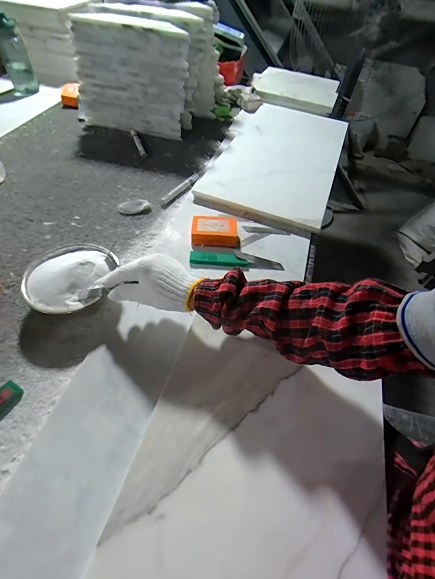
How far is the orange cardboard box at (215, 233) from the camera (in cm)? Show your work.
Edge pixels: (191, 230), (237, 232)
Real span ≈ 9.7 cm
Apparent span = √((237 - 191)² + (232 - 230)²) = 46 px
Focal length ≈ 290 px
Distance from the camera = focal length · real span / apparent span = 290 · 9.7 / 46 = 61.2 cm
